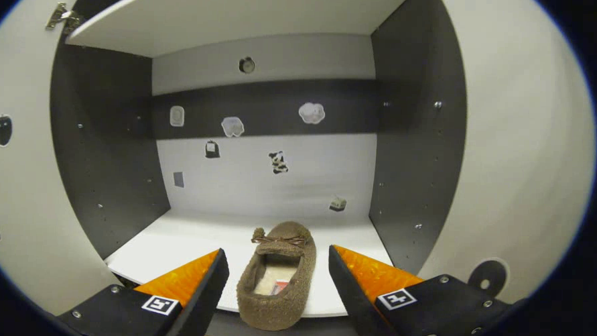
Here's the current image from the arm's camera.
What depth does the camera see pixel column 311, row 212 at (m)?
0.498 m from the camera.
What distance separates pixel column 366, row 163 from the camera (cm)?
Estimated at 45.3 cm.
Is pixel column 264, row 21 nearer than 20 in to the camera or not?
yes
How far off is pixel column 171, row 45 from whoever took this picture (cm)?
30.5 cm.
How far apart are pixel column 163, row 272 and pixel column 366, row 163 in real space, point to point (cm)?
Approximately 46.7 cm.
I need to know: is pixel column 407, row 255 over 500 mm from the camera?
no
